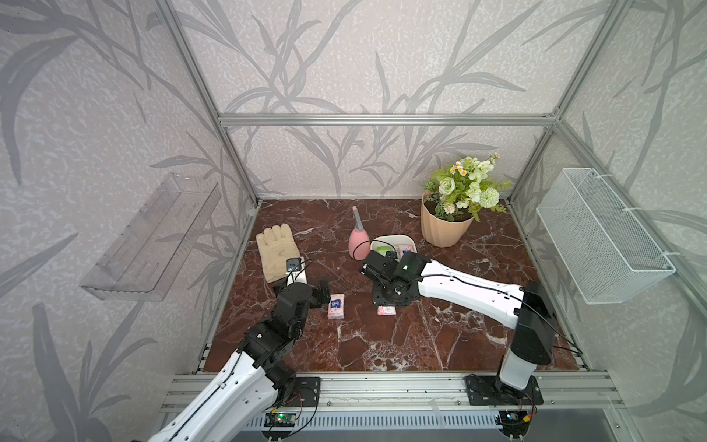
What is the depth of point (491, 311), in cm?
47.3
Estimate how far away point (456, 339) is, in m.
0.843
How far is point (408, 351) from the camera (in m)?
0.822
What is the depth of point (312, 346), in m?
0.832
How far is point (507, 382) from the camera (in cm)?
62.8
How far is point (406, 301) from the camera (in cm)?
70.4
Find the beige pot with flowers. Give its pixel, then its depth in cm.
(446, 220), 92.4 cm
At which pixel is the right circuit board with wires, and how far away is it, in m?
(513, 423), 0.723 m
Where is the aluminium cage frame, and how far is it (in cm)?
(358, 394), 75.7 cm
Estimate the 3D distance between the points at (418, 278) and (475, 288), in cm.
10.5
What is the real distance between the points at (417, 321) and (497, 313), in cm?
45.1
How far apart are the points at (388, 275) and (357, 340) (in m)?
0.359
